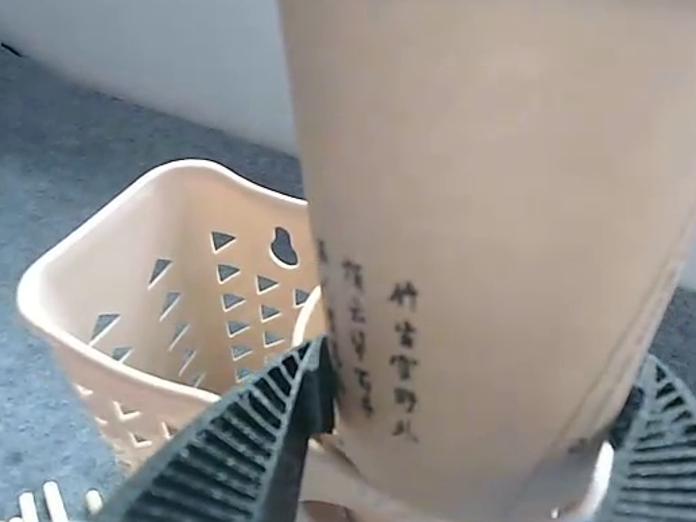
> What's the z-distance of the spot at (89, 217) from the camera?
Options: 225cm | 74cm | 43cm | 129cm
43cm
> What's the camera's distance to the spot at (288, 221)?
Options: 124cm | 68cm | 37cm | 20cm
20cm
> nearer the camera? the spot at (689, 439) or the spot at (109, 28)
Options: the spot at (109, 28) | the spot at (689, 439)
the spot at (689, 439)
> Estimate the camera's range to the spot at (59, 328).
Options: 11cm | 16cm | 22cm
16cm
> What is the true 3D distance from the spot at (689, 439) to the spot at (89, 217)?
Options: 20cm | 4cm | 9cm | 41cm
41cm
